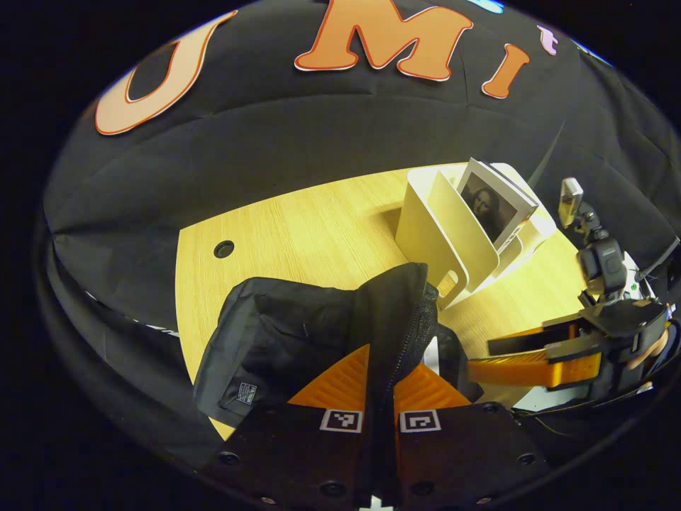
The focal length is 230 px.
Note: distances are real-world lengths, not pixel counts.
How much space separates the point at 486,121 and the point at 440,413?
84.3 cm

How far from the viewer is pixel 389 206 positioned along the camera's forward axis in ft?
1.94

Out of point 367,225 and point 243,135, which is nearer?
point 243,135

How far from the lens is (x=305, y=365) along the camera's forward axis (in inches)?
11.16

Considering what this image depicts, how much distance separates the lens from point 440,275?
1.233ft

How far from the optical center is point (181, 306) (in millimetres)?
411

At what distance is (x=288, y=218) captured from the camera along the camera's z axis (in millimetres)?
565

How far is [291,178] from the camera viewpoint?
56.7 cm

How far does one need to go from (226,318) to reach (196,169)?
1.248 ft

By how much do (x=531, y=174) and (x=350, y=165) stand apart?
1110mm

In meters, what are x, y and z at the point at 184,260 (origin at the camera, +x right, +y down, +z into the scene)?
(-0.414, 0.011, 0.497)

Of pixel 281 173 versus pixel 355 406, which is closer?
pixel 355 406

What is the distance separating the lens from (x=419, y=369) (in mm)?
101

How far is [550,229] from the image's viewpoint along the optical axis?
352mm

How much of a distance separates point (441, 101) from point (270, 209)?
57.4cm

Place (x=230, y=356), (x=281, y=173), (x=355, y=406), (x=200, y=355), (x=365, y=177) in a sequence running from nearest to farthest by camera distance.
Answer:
(x=355, y=406)
(x=230, y=356)
(x=200, y=355)
(x=281, y=173)
(x=365, y=177)

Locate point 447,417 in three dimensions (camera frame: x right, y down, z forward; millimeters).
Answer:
(35, 66, 54)

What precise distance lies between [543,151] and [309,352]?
1.42 meters

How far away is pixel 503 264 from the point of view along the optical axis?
1.322 feet

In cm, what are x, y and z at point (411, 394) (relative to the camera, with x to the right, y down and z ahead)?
(2.9, 7.1, 8.0)

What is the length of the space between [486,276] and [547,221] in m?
0.25

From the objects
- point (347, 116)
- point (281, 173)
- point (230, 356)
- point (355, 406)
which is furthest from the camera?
point (281, 173)
